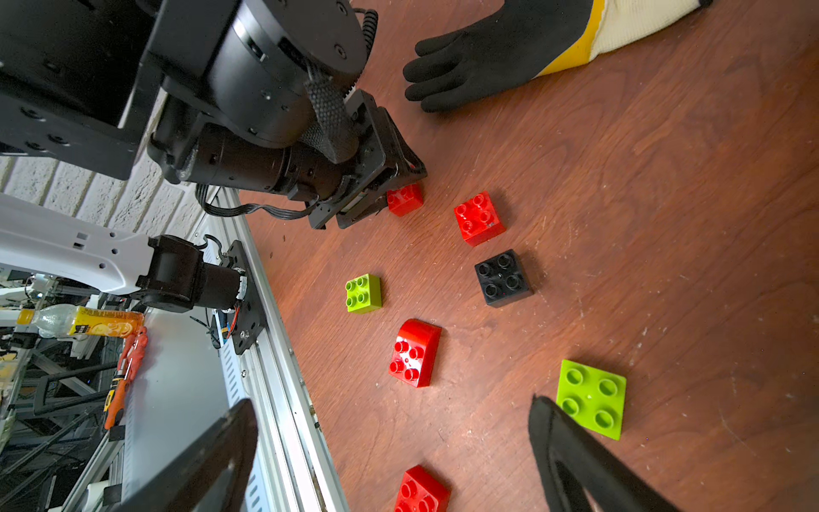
gripper lateral delta to the square red brick at (479, 219) (cm; positive means right) ... 7
sensor-to-black brick at (503, 277) distance (cm) ... 21
camera-to-square red brick at (479, 219) distance (cm) ... 24
jaw tip to the flat lime green brick at (592, 400) distance (cm) ... 13
L/R of the black brick at (503, 277) w.r.t. gripper ... right
